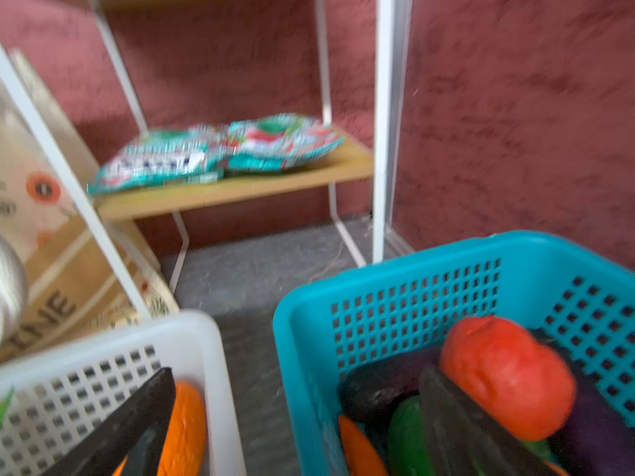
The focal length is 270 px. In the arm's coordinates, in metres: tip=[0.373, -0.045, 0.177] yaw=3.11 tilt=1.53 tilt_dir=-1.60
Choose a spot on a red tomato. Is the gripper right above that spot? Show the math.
Red tomato: at (506, 375)
Where the gripper would land: (307, 469)
Gap right in the image ≈ 0.123 m
Gap up in the image ≈ 0.043 m
Image right, in the arm's axes = (cos(yaw), sin(yaw)) = (cos(3.11), sin(3.11)) = (-1.000, 0.032)
Image up, in the arm's axes = (-sin(yaw), cos(yaw)) = (-0.032, -1.000)
Move = gap right × image right + gap up × image up = 0.123 × (-1.000, 0.032) + 0.043 × (-0.032, -1.000) = (-0.124, -0.039) m
New position = tip + move = (0.373, -0.045) + (-0.124, -0.039) = (0.249, -0.084) m
Distance to move = √((-0.124)² + (-0.039)²) = 0.130 m
Lined up (within 0.02 m)? 0.130 ≥ 0.02, so no
